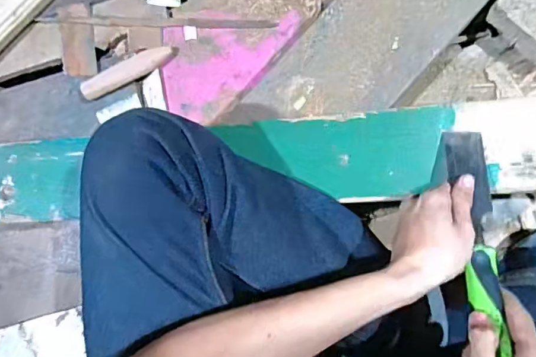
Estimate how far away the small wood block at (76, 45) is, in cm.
68.7
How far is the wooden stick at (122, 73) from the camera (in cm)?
66.5
